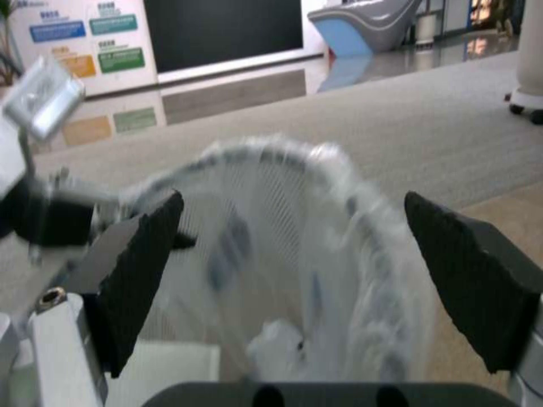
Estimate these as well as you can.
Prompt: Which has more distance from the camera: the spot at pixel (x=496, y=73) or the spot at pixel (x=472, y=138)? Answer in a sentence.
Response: I think the spot at pixel (x=496, y=73).

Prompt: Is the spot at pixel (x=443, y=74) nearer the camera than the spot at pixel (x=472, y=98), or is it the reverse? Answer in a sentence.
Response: The closer one is the spot at pixel (x=472, y=98).

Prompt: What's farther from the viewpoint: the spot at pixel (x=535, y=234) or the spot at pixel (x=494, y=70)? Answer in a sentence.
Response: My answer is the spot at pixel (x=494, y=70).

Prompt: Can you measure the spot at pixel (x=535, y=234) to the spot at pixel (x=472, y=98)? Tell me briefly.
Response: Somewhere around 4.7 ft.

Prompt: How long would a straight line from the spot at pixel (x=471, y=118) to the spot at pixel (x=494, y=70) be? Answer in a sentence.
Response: It's about 4.9 ft.

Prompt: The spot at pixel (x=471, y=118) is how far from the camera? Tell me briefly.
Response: 4.8 ft, roughly.

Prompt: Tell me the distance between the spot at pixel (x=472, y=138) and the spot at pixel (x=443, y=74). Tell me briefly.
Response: 5.7 ft or so.

